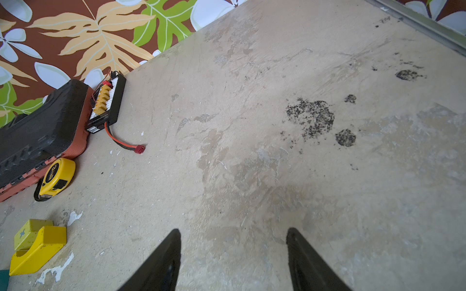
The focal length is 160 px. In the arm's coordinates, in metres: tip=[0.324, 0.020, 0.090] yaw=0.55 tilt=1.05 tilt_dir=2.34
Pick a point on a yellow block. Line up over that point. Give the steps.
Yellow block: at (39, 253)
Spot straight below the gripper: (260, 242)
Error right in the picture ≈ -0.305 m
Error up in the picture ≈ -0.006 m
Picture right, in the arm's axes = (cos(yaw), sin(yaw)) = (cos(0.55), sin(0.55)) = (0.853, 0.523)
Picture up, in the arm's axes = (-sin(yaw), cos(yaw)) = (-0.523, 0.853)
Move = error right × picture right + error up × picture up = -0.305 × (0.853, 0.523) + (-0.006) × (-0.523, 0.853) = (-0.257, -0.165) m
Goal = tip + move = (0.324, 0.020) + (-0.257, -0.165) = (0.067, -0.145) m
Distance to move = √((-0.257)² + (-0.165)²) = 0.305 m
Lined up already (within 0.02 m)? 0.305 ≥ 0.02, so no
